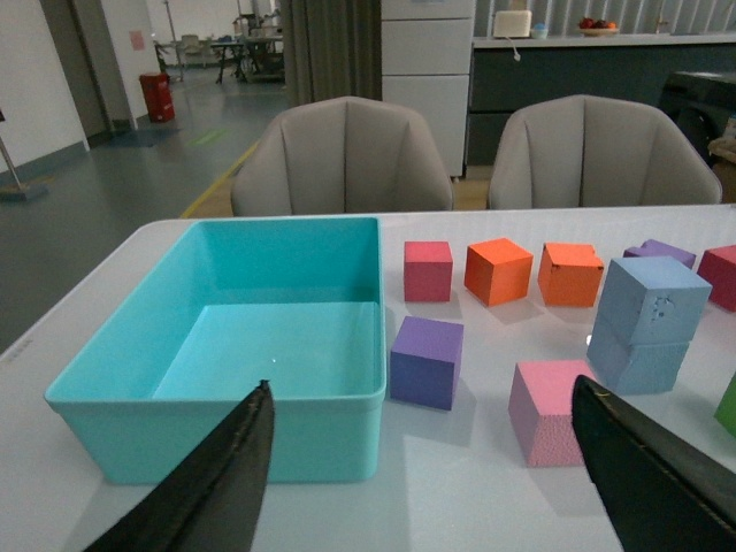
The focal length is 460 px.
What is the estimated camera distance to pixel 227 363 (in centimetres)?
50.0

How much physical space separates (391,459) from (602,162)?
3.009ft

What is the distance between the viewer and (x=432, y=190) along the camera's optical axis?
0.953 m

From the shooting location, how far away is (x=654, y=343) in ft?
1.344

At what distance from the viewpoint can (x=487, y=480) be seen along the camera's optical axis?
36.8cm

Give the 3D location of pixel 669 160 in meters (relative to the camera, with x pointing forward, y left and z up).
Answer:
(0.967, -0.642, 0.261)

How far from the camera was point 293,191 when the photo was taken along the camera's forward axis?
3.459 feet

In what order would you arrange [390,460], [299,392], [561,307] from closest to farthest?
[390,460]
[299,392]
[561,307]

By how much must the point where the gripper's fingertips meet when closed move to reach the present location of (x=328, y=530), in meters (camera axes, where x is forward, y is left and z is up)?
(0.235, 0.038, -0.162)

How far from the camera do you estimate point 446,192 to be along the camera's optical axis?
94.5 cm

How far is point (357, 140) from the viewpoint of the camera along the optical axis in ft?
3.391

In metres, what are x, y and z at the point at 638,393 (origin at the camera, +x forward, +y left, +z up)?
(0.442, -0.263, -0.107)

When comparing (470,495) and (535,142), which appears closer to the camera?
(470,495)

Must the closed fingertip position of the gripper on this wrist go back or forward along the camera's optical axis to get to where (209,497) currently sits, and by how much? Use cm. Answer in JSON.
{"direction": "back", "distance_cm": 3.4}

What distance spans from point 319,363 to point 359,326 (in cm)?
8.0

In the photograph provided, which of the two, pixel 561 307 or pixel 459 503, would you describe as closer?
pixel 459 503

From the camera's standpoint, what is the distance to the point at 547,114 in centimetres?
101.2

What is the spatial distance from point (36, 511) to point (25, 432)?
0.317 feet

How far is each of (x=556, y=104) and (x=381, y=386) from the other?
0.951 m

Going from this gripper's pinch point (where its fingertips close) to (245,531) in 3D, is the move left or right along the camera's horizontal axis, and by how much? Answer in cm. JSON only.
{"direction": "left", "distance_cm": 3.1}

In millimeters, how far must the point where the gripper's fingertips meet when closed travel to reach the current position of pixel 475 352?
425

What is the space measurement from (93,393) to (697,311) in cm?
50.7

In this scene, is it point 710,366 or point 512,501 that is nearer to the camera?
point 512,501

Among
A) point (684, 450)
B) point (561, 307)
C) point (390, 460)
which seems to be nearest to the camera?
point (684, 450)

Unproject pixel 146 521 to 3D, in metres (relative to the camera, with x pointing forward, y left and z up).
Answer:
(0.063, 0.031, -0.033)

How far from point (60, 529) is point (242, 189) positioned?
75.3cm

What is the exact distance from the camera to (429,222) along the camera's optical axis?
82.9cm
